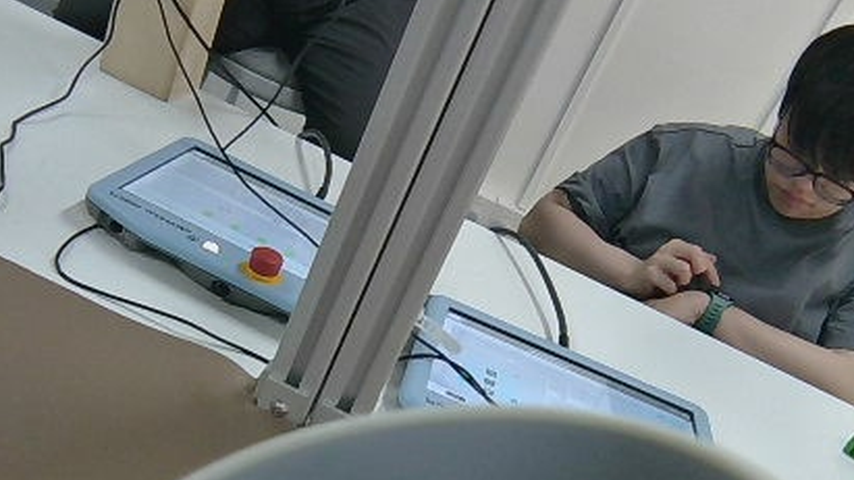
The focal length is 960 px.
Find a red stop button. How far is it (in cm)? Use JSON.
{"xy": [269, 260], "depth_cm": 82.2}
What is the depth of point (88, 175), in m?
0.931
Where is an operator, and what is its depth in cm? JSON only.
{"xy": [765, 225], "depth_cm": 139.0}
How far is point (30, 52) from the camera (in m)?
1.115
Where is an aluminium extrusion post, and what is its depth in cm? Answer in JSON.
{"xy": [391, 173], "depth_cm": 46.7}
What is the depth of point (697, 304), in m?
1.345
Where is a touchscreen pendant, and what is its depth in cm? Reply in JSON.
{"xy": [215, 225], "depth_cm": 87.8}
